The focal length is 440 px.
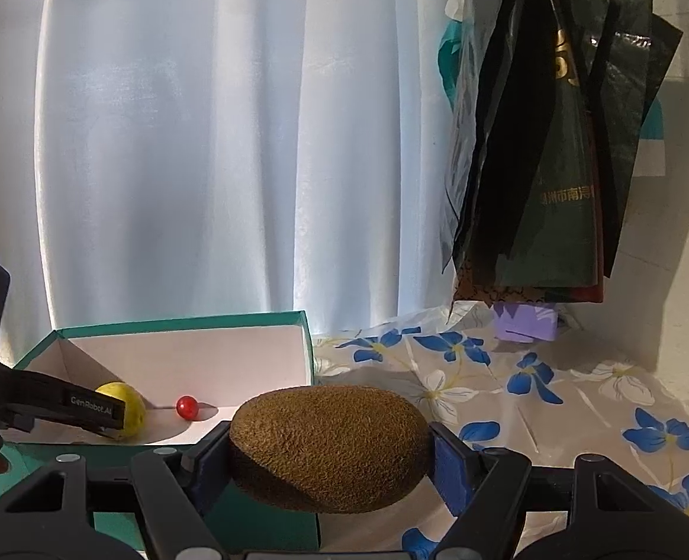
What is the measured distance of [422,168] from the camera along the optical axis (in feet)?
1.914

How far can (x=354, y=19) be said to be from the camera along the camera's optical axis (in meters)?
0.495

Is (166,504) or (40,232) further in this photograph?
(40,232)

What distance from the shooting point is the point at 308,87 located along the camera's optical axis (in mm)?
524

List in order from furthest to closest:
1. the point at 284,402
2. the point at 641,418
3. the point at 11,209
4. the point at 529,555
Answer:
the point at 11,209 → the point at 641,418 → the point at 284,402 → the point at 529,555

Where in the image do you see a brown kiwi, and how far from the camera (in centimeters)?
(330, 447), 11.1 centimeters

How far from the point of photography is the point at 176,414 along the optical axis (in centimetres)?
44.2

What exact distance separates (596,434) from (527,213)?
0.765 feet

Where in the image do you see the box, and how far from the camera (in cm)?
(182,337), 43.0 cm

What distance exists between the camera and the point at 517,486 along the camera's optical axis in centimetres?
7.4

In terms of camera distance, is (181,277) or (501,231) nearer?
(501,231)

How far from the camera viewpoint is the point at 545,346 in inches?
21.89

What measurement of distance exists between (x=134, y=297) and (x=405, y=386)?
36.6cm

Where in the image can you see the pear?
(134, 413)

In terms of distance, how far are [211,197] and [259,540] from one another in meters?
0.412

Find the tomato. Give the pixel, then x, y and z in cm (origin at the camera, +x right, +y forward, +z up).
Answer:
[186,406], at (-16.5, 42.8, -13.1)

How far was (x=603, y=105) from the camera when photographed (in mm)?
332

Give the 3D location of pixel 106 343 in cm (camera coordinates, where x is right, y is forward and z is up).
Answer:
(-25.5, 42.1, -6.3)

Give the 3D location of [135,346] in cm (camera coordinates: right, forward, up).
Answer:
(-22.0, 42.7, -6.7)

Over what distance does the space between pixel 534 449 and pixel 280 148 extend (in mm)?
454

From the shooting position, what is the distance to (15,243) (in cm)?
45.9
